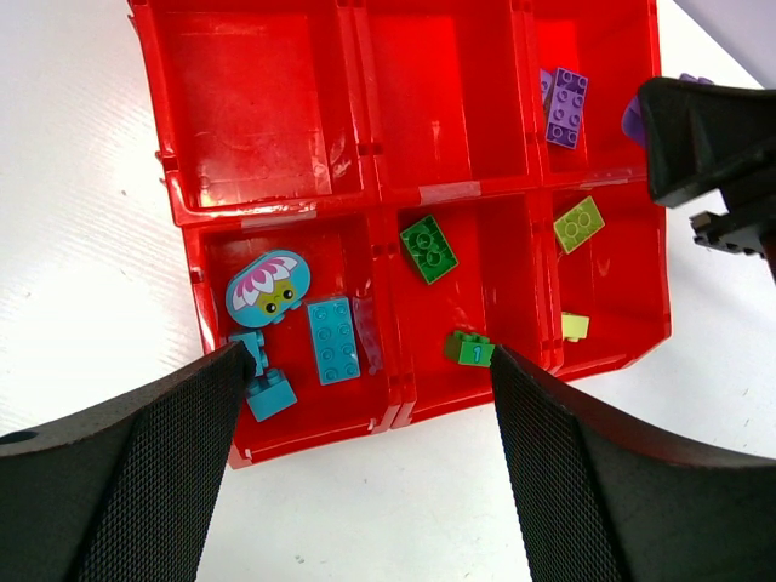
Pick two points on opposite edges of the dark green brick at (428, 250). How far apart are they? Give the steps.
Physical size ≈ 4.8 cm
Opposite edges: (413, 223), (443, 276)
Apparent size = √((443 − 413)² + (276 − 223)²) = 61 px
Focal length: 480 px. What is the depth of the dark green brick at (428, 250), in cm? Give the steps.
Distance = focal length × physical size ÷ apparent size = 480 × 4.8 ÷ 61 = 37.8 cm
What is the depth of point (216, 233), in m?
0.28
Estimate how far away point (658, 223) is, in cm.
37.7
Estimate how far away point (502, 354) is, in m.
0.14
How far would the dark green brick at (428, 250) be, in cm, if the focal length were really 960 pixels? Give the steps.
Distance = focal length × physical size ÷ apparent size = 960 × 4.8 ÷ 61 = 75.5 cm
